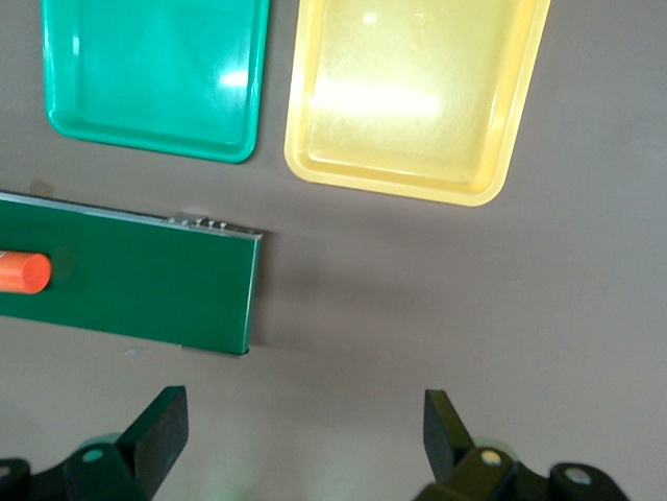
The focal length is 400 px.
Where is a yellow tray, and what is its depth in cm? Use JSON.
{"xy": [411, 88], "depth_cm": 47.9}
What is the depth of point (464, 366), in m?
0.577
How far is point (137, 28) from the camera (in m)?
0.471
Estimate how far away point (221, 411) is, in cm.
61.1
